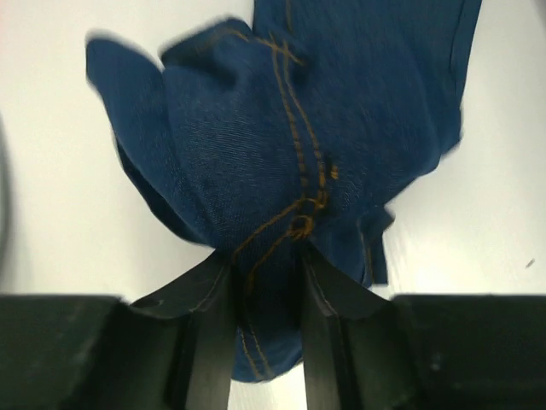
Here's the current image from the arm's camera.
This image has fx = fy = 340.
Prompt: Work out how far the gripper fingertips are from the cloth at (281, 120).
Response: 5.5cm

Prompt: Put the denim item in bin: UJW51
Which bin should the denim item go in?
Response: The denim item should go in bin UJW51.

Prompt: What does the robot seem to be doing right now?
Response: It seems to be gripping and handling a piece of dark blue denim.

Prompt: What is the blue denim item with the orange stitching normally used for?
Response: Wearing as clothing

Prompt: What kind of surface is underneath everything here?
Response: A plain white surface

